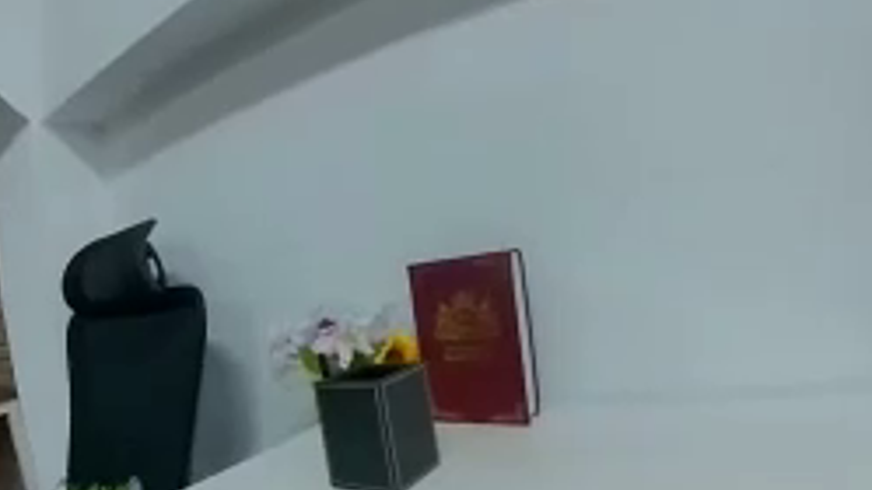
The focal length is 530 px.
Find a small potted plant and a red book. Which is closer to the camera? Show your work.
Small potted plant: pixel (369, 386), depth: about 50.1 cm
Red book: pixel (471, 306), depth: about 67.0 cm
Depths: 50.1 < 67.0
Closer to the camera: small potted plant
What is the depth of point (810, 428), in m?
0.43
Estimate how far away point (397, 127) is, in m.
0.79
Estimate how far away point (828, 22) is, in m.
0.46
